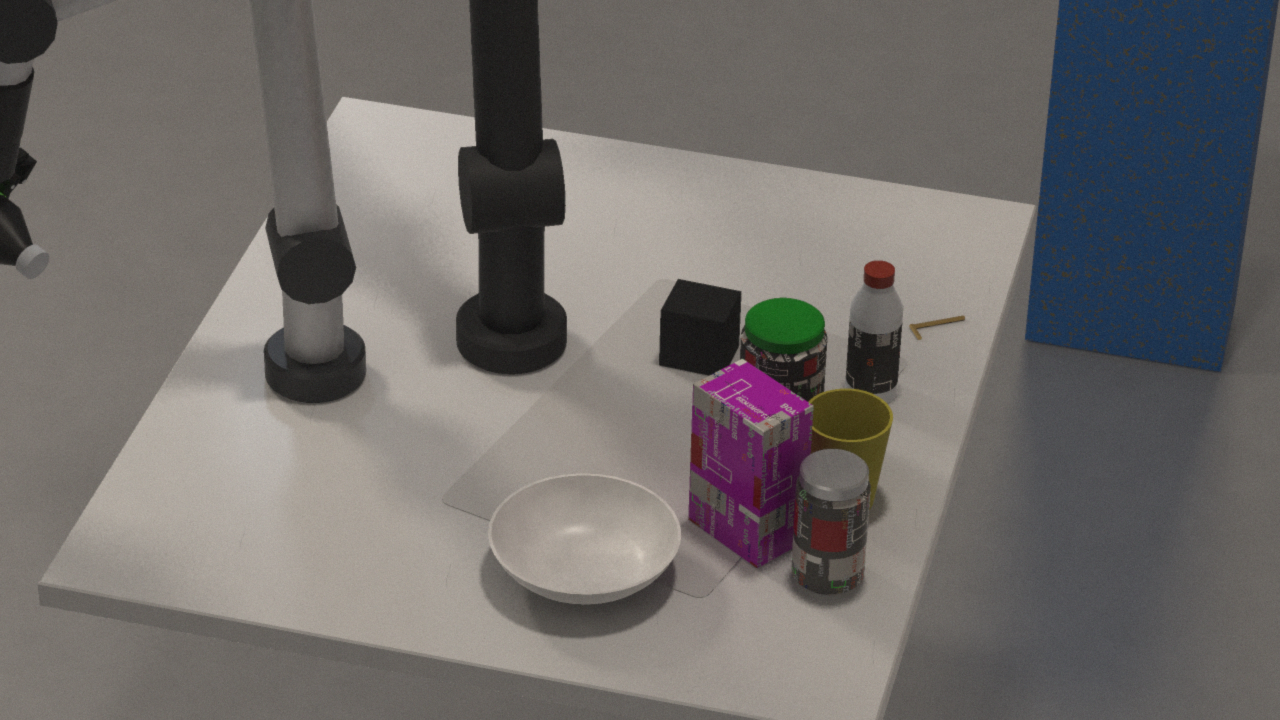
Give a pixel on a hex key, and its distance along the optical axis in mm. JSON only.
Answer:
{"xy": [934, 323], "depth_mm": 3624}

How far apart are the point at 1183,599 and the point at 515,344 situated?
127.7cm

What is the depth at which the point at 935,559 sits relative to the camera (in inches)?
178.09

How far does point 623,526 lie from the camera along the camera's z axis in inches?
131.11

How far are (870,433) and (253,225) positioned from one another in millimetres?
1908

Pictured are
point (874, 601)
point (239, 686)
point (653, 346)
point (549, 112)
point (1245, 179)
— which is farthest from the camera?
point (549, 112)

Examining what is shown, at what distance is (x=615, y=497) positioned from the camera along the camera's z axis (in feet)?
10.954

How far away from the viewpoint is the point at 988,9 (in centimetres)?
563.7

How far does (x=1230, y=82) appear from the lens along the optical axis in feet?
15.087

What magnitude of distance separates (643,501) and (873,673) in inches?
11.29

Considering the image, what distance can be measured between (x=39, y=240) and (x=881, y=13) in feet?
4.594

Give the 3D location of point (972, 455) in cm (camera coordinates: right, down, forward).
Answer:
(43.7, 12.5, 470.0)

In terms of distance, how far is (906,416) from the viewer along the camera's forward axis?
3501 mm

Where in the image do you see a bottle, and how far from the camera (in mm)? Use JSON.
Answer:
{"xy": [875, 333], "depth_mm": 3461}

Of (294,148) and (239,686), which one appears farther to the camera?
(239,686)

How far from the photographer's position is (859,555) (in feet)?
10.692

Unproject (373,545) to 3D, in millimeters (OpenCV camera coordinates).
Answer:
(-247, 172, 3323)

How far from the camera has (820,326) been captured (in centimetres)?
338.7

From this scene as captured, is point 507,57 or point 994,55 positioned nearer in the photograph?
point 507,57
